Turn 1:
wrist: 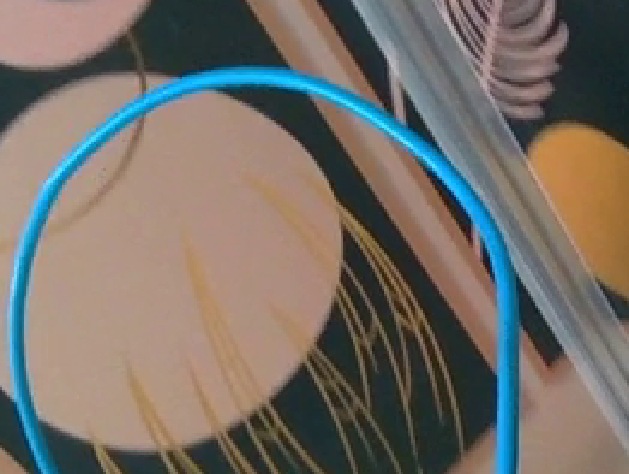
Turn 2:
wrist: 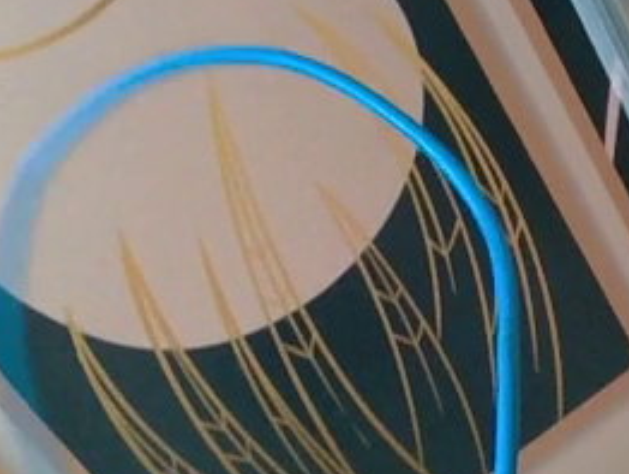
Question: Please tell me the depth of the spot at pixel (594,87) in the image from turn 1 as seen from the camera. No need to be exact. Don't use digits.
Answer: sixty-one centimetres

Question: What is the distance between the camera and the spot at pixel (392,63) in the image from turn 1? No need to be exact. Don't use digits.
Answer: seventy-two centimetres

